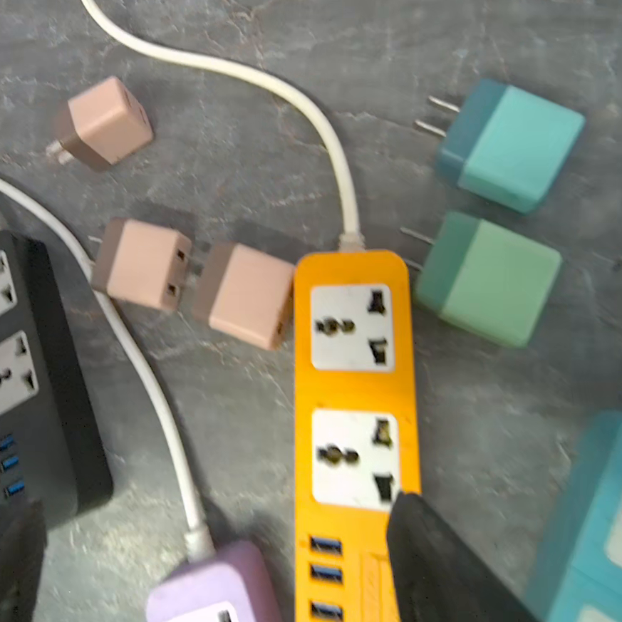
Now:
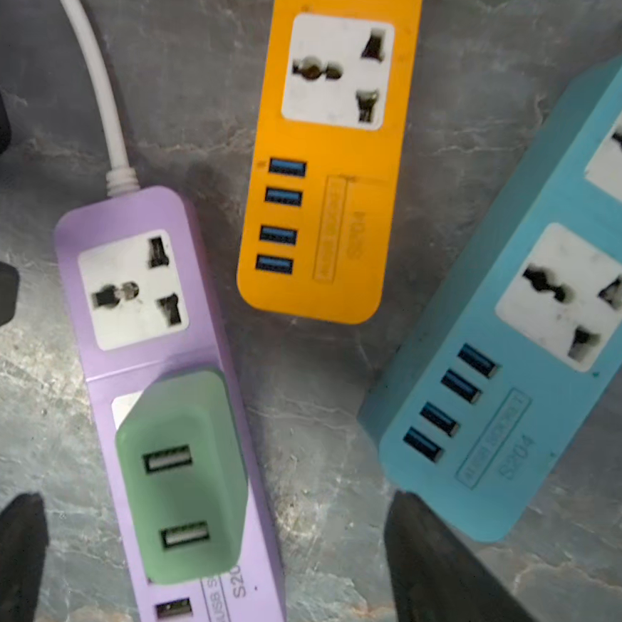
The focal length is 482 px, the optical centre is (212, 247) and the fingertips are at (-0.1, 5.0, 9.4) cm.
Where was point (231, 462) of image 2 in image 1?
out of view
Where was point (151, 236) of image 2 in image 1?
[220, 610]
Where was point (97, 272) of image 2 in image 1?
out of view
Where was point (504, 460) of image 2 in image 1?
out of view
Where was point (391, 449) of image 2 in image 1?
out of view
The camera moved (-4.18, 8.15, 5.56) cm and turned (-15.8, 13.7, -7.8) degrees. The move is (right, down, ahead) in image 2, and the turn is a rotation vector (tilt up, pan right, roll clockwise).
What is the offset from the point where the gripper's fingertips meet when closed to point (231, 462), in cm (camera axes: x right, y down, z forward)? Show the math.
Match in image 1: out of view, so can't triangulate
Estimated depth: about 13.3 cm
Right of the camera: about 0.5 cm
Down from the camera: about 5.6 cm
From the fingertips = (right, down, depth) - fingertips = (0.5, 5.6, 13.3) - (-0.1, 5.0, 9.4) = (0.6, 0.6, 3.9) cm
If I closed now, would that point be between the fingertips? no
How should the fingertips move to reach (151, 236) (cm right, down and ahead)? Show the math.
Match in image 1: (220, 610)
Lens distortion: small, but non-square pixels can throw off triangulation
Estimated depth: about 16.7 cm
Right of the camera = (x - centre x) * depth / focal length = (151 - 212) * 16.7 / 482 = -2.1 cm
Down from the camera = (y - centre y) * depth / focal length = (236 - 247) * 16.7 / 482 = -0.4 cm
From the fingertips = (right, down, depth) - fingertips = (-2.1, -0.4, 16.7) - (-0.1, 5.0, 9.4) = (-2.0, -5.4, 7.3) cm
If I closed now, would that point be between the fingertips? no
